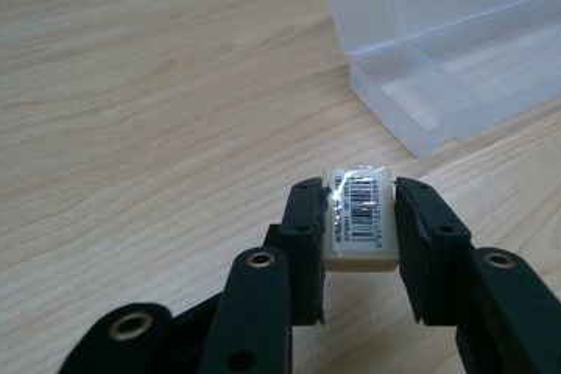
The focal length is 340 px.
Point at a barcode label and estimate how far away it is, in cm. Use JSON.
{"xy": [359, 209], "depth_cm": 10.3}
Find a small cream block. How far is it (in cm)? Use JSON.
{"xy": [360, 248], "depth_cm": 9.4}
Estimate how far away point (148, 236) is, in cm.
14.9
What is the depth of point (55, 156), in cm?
17.7
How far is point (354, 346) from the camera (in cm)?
12.2
